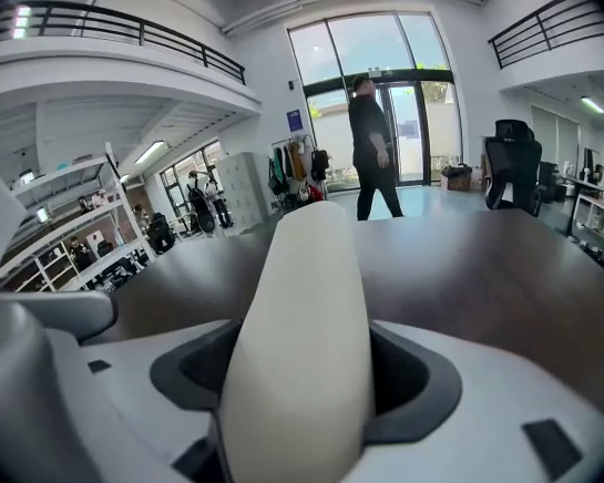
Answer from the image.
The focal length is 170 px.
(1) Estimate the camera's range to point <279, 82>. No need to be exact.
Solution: The depth is 2.27 m.
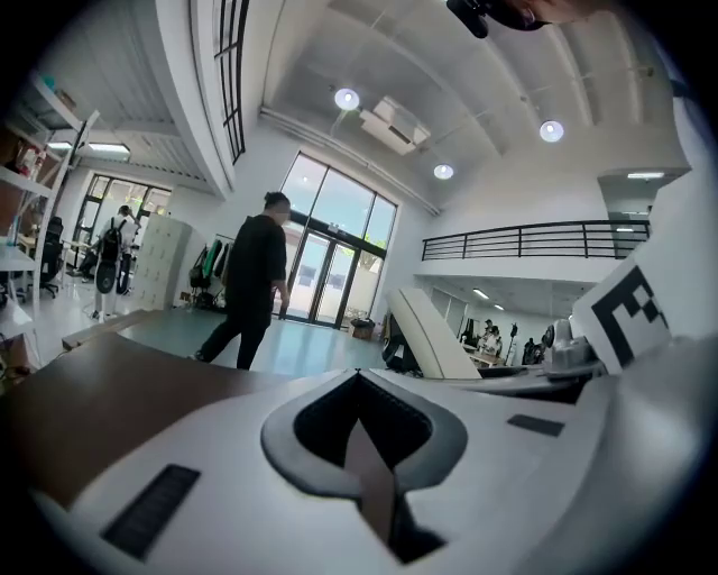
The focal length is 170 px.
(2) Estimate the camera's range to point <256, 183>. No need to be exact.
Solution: The depth is 2.66 m.
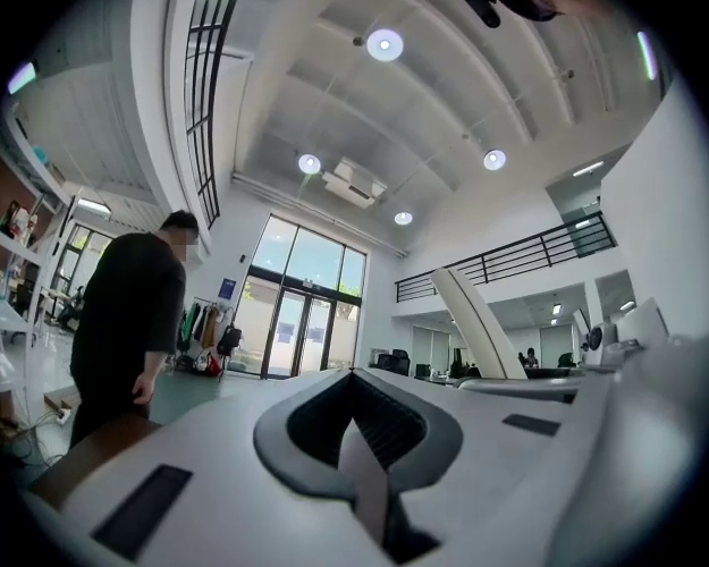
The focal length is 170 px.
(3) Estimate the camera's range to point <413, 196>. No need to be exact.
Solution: The depth is 4.00 m.
